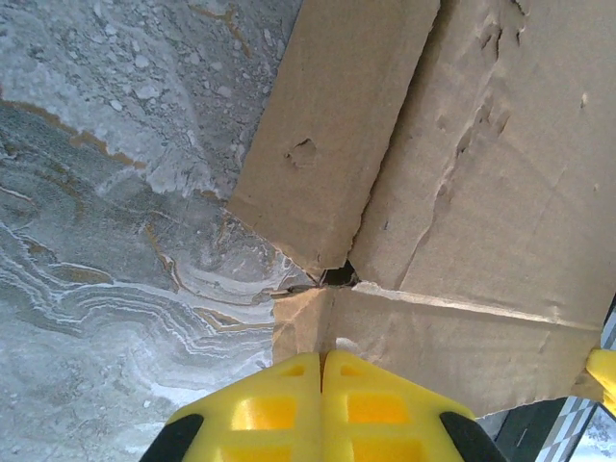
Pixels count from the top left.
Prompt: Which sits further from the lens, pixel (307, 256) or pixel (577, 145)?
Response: pixel (577, 145)

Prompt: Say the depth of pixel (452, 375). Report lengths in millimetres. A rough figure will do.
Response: 141 mm

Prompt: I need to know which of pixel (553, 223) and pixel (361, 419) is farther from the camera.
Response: pixel (553, 223)

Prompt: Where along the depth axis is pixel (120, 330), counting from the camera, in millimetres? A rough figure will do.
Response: 121 mm

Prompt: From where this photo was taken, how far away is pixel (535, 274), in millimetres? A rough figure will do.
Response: 161 mm

